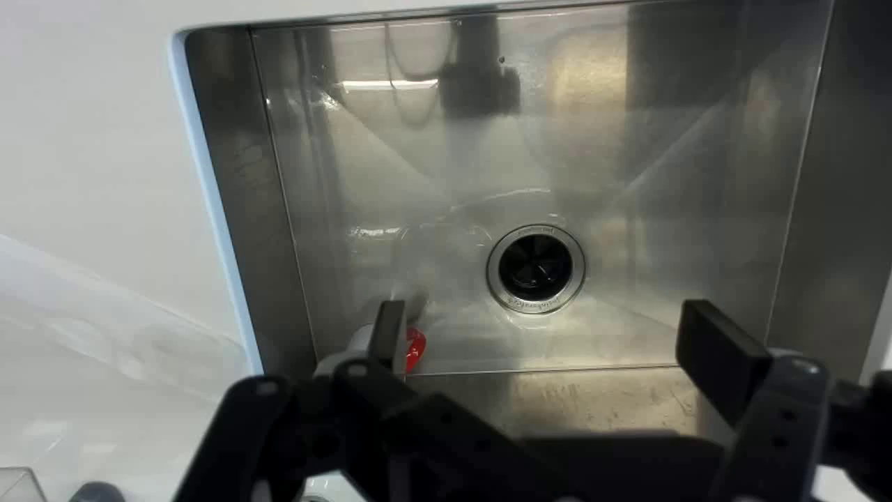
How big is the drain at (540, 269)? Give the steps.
Physical size ≈ 11.6 cm
Opposite edges: (487, 269), (584, 269)
Size in the image = 584 - 487 = 97 px
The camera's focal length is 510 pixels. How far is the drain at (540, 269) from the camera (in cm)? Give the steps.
Distance from the camera = focal length * physical size / size in the image = 510 * 11.6 / 97 = 61.0 cm
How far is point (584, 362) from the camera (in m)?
0.659
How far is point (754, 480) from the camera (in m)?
0.074
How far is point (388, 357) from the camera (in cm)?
12.7
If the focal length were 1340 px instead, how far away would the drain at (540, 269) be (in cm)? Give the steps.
Distance from the camera = focal length * physical size / size in the image = 1340 * 11.6 / 97 = 160.2 cm
